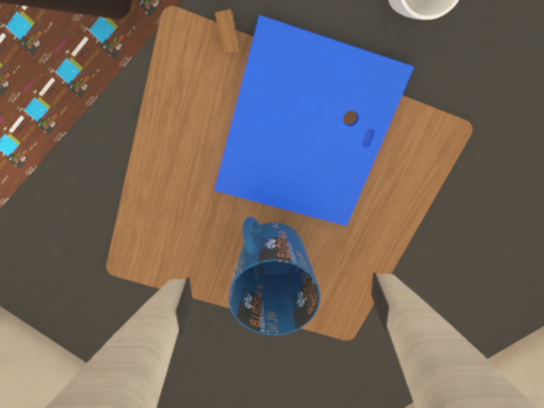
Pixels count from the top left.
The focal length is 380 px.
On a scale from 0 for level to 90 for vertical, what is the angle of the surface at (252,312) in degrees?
85
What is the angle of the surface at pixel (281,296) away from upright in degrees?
5
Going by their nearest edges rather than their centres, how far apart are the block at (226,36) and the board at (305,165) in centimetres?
1
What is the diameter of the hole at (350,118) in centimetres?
2
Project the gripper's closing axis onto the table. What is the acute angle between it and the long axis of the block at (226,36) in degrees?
82
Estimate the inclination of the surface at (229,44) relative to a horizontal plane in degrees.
0
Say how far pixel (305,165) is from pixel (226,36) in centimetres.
16
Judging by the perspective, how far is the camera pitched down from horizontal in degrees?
67
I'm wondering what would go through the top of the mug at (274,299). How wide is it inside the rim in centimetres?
10
